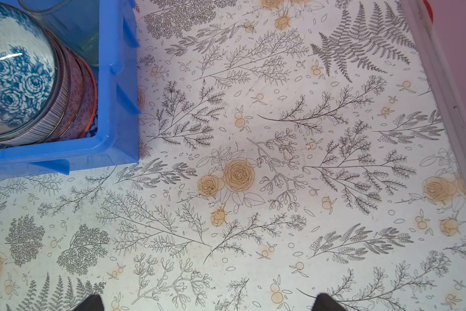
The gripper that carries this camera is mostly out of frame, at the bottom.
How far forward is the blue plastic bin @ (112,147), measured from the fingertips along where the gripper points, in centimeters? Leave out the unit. 14.9
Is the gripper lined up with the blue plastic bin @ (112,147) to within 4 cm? No
